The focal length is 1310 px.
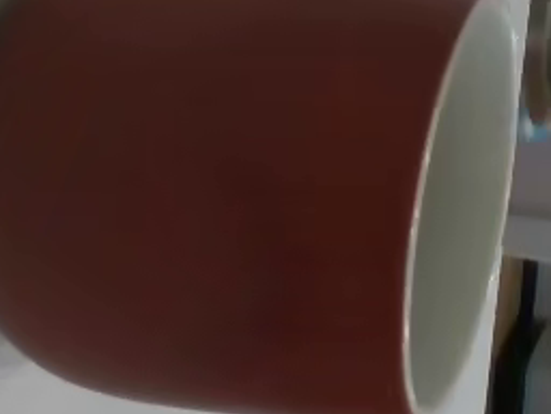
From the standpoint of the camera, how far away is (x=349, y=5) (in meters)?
0.230

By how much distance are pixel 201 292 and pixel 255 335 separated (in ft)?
0.039

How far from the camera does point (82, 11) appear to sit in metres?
0.237

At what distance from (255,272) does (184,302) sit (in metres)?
0.015

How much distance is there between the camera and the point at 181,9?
0.762 feet

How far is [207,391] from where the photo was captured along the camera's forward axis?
0.241 m

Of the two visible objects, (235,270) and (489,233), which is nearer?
(235,270)

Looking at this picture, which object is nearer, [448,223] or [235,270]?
[235,270]

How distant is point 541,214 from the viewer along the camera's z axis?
166.9 cm

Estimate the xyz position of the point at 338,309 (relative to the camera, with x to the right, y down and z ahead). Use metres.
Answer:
(0.011, 0.017, 0.221)

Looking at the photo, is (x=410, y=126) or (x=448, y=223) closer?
(x=410, y=126)

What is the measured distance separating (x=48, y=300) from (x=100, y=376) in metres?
0.020

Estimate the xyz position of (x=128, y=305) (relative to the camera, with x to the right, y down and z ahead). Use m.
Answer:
(-0.026, 0.017, 0.233)

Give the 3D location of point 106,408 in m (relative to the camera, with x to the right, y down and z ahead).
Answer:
(-0.042, 0.050, 0.323)

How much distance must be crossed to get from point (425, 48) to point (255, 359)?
6.1 centimetres

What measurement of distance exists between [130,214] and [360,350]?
46mm

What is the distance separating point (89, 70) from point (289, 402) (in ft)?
0.227

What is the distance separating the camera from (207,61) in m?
0.226

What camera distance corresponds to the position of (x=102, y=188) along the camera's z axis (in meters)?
0.229

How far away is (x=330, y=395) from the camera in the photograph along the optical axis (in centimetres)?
23.3

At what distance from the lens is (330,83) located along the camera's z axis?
22.1cm
